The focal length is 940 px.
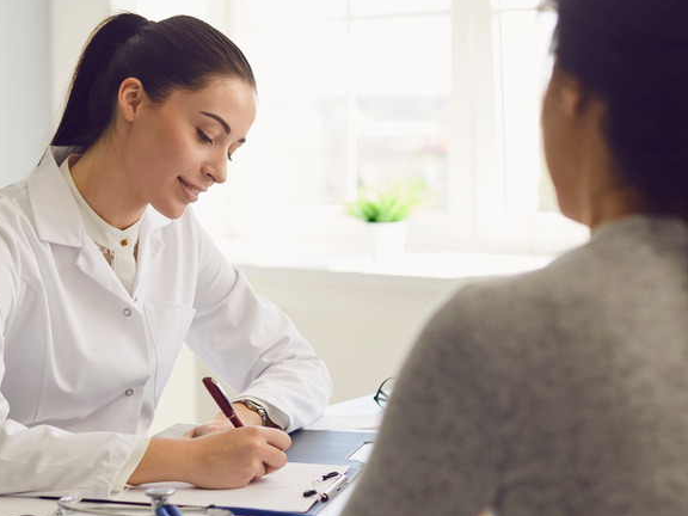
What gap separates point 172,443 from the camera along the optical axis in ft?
4.00

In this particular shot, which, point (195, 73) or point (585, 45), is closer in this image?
point (585, 45)

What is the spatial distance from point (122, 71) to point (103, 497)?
767mm

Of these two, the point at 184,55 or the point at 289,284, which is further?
the point at 289,284

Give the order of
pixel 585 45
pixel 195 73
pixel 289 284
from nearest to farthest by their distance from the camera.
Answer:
pixel 585 45 < pixel 195 73 < pixel 289 284

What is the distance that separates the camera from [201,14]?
2984 millimetres

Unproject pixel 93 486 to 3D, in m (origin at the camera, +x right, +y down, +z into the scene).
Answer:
(-0.31, 0.28, 1.16)

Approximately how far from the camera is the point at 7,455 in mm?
1174

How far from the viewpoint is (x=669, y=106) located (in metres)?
0.54

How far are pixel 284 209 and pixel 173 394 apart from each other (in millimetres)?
695

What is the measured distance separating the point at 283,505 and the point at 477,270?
1504mm

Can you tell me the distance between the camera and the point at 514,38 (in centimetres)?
267

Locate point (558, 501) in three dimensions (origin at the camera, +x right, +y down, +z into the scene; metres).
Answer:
(0.13, 0.14, 0.55)

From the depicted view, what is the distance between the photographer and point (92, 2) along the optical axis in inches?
112

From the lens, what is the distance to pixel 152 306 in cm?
167

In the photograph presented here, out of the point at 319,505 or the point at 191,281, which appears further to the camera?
the point at 191,281

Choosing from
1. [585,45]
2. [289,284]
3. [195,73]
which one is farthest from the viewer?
[289,284]

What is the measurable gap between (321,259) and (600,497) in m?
2.28

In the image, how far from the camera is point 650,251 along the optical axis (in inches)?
22.4

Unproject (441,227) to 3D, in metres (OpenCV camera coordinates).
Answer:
(0.29, -0.09, 2.86)

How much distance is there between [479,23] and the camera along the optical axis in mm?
2699

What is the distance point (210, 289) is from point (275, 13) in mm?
1490

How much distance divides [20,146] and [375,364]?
130 centimetres
